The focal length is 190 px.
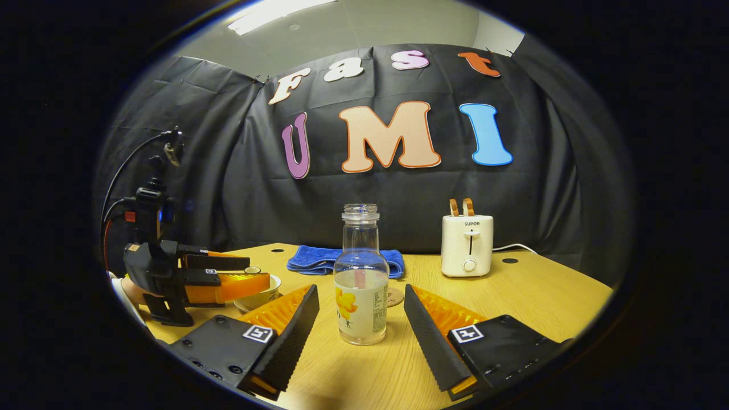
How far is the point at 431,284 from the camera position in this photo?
0.361m

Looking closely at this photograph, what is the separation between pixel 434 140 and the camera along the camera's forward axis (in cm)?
58.2

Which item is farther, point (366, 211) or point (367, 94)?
point (367, 94)

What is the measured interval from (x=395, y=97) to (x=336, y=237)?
0.723m

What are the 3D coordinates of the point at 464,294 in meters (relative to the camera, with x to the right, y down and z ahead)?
(0.196, 0.191, 0.284)

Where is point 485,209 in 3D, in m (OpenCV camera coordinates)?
(0.418, 0.001, 0.533)

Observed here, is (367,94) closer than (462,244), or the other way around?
(462,244)

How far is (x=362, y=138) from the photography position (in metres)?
0.667

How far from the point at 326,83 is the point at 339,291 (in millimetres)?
1062

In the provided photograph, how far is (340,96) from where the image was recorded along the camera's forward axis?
2.319 ft

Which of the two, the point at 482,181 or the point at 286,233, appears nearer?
the point at 482,181

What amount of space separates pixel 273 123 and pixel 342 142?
0.522 meters

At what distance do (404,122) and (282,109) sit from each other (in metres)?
0.727

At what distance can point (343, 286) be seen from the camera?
0.523ft

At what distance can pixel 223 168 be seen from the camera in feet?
2.658

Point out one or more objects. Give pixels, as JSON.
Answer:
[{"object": "uncapped clear glass water bottle", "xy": [360, 279]}]

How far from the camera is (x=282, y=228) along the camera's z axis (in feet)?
2.682

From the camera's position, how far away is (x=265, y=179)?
33.29 inches
